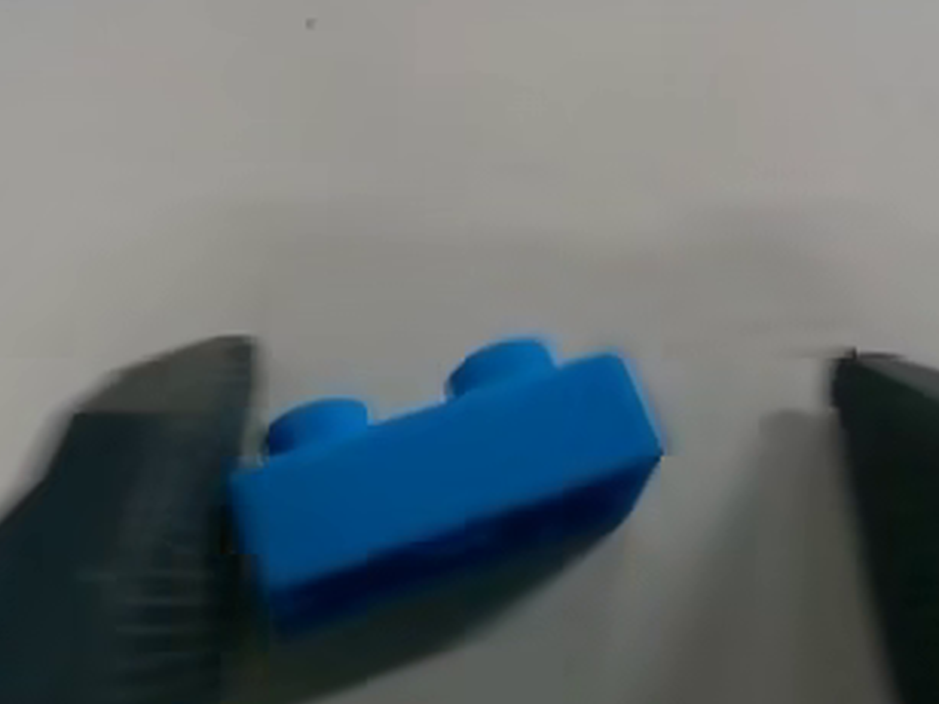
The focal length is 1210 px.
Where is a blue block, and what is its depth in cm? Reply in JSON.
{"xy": [536, 454], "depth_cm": 8.7}
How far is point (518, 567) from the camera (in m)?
0.10
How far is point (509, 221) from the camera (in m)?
0.11
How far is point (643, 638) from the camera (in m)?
0.09
